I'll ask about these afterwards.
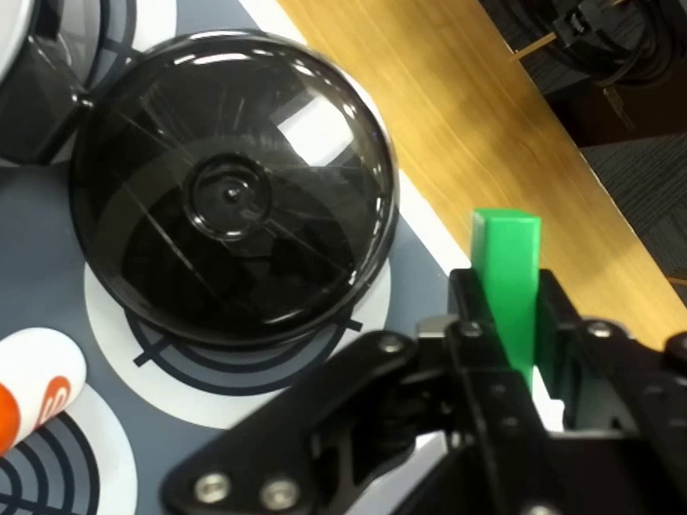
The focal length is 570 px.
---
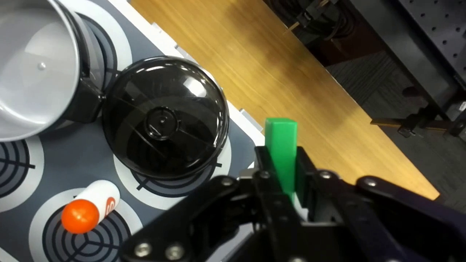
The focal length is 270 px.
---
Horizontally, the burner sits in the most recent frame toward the left.
